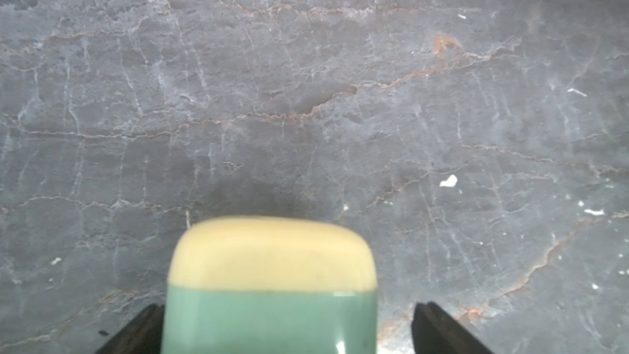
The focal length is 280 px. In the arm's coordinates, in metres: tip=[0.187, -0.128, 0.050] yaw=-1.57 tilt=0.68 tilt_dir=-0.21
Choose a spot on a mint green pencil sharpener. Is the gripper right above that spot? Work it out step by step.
Mint green pencil sharpener: pixel (267, 337)
Where the gripper would land: (290, 315)
Error right in the image ≈ -0.011 m
Error up in the image ≈ 0.006 m (as if seen from straight overhead; perspective puts the point's pixel below the landing spot)
Image right, in the arm's axes = (cos(yaw), sin(yaw)) = (cos(-1.57), sin(-1.57)) = (0.001, -1.000)
Image up, in the arm's axes = (-sin(yaw), cos(yaw)) = (1.000, 0.001)
Move = error right * image right + error up * image up = -0.011 * (0.001, -1.000) + 0.006 * (1.000, 0.001) = (0.006, 0.011) m
Goal = tip + move = (0.187, -0.128) + (0.006, 0.011) = (0.193, -0.117) m
Length of the move = sqrt(0.006^2 + 0.011^2) = 0.013 m
Lined up (within 0.02 m)? 0.013 < 0.02, so yes
